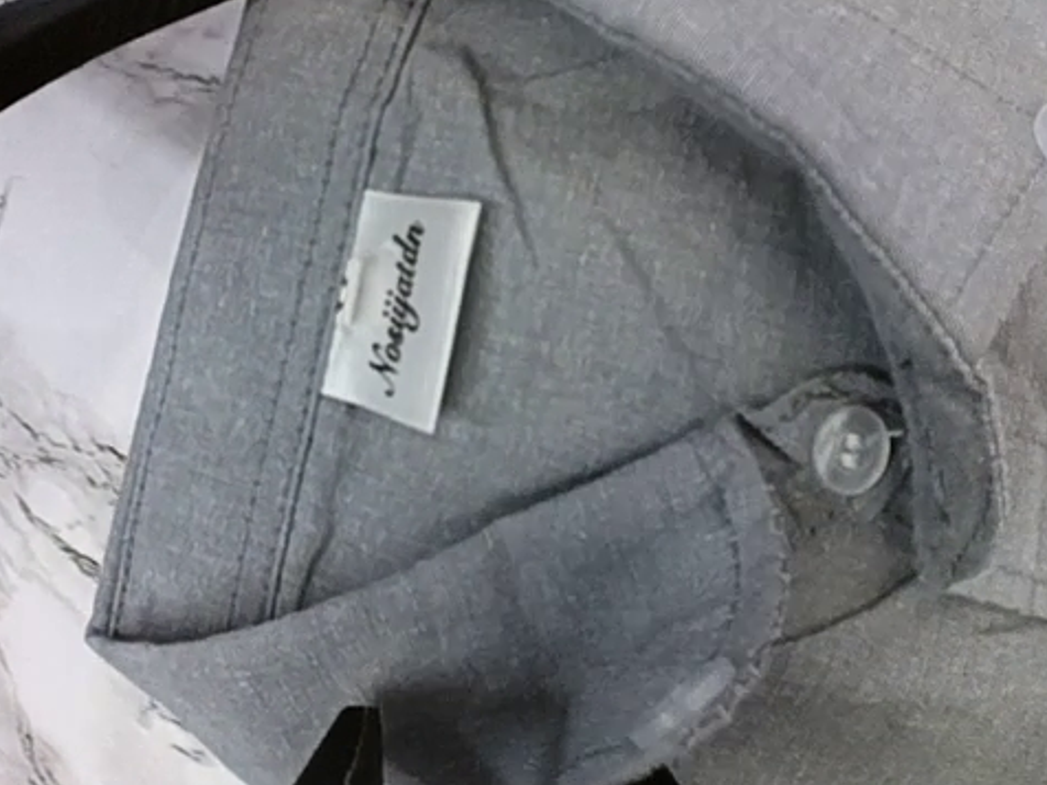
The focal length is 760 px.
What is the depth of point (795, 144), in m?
0.080
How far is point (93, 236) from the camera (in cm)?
14.0
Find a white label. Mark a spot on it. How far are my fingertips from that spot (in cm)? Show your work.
Where the fingertips would meet: pixel (470, 735), depth: about 9.4 cm
White label: pixel (403, 286), depth: about 10.6 cm
Forward = object depth - fingertip depth = 10.6 - 9.4 = 1.2 cm
Right of the fingertips: about -0.9 cm
Down from the fingertips: about -6.1 cm
Straight-line distance = sqrt(forward^2 + right^2 + down^2) = sqrt(1.2^2 + (-0.9)^2 + (-6.1)^2) = 6.3 cm
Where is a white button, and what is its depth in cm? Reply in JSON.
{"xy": [854, 436], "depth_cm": 8.5}
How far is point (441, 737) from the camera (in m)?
0.094
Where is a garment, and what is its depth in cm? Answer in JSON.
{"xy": [735, 73], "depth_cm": 8.4}
